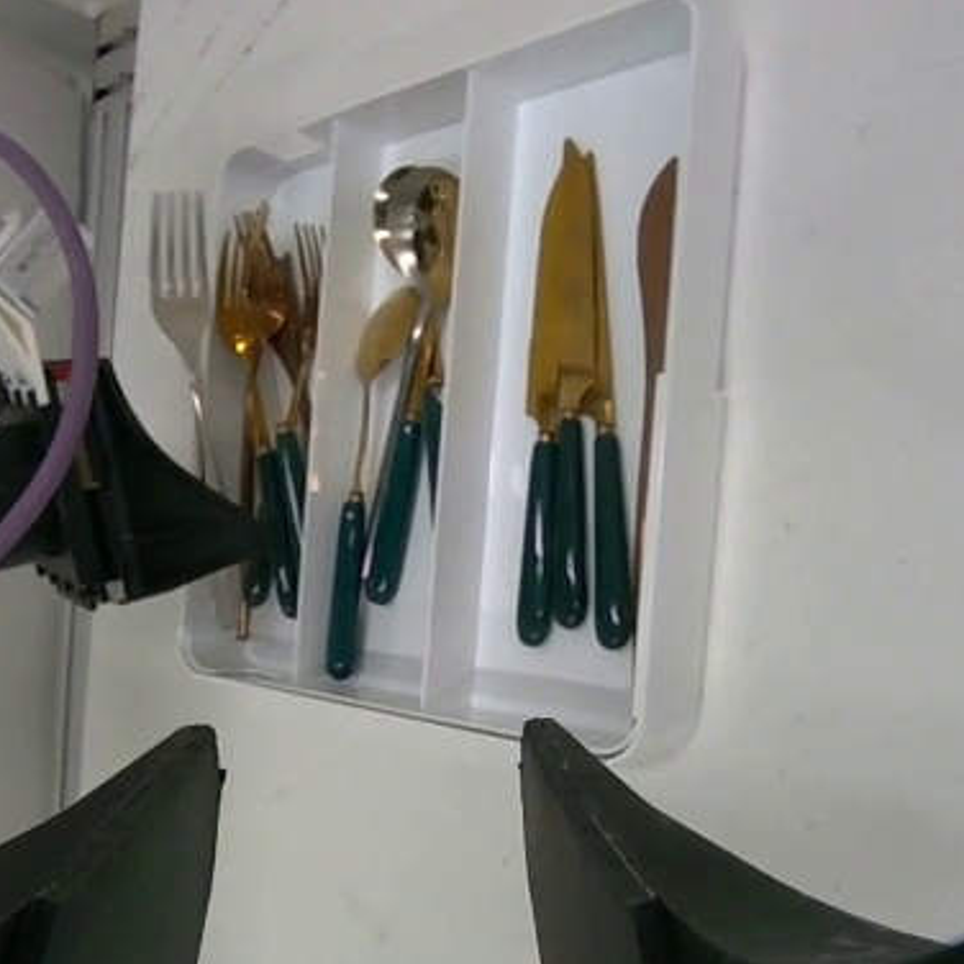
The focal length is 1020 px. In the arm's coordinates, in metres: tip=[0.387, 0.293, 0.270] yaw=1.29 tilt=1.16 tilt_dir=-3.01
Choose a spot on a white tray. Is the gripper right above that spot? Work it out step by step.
White tray: pixel (637, 80)
Going straight down, the gripper lands at: (905, 731)
Gap right in the image ≈ -0.073 m
Gap up in the image ≈ 0.250 m
Image right, in the arm's axes = (cos(yaw), sin(yaw)) = (cos(1.29), sin(1.29)) = (0.277, 0.961)
Image up, in the arm's axes = (-sin(yaw), cos(yaw)) = (-0.961, 0.277)
Move = gap right × image right + gap up × image up = -0.073 × (0.277, 0.961) + 0.250 × (-0.961, 0.277) = (-0.260, -0.001) m
Goal = tip + move = (0.387, 0.293) + (-0.260, -0.001) = (0.127, 0.292) m
Length of the move = √((-0.260)² + (-0.001)²) = 0.260 m
Lined up (within 0.02 m)? 0.260 ≥ 0.02, so no
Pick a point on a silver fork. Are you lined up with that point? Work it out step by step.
Silver fork: pixel (185, 329)
Going straight down, the gripper lands at: (905, 731)
Gap right in the image ≈ -0.334 m
Gap up in the image ≈ 0.218 m
Image right, in the arm's axes = (cos(yaw), sin(yaw)) = (cos(1.29), sin(1.29)) = (0.277, 0.961)
Image up, in the arm's axes = (-sin(yaw), cos(yaw)) = (-0.961, 0.277)
Move = gap right × image right + gap up × image up = -0.334 × (0.277, 0.961) + 0.218 × (-0.961, 0.277) = (-0.302, -0.261) m
Goal = tip + move = (0.387, 0.293) + (-0.302, -0.261) = (0.085, 0.032) m
Length of the move = √((-0.302)² + (-0.261)²) = 0.399 m
Lined up (within 0.02 m)? 0.399 ≥ 0.02, so no
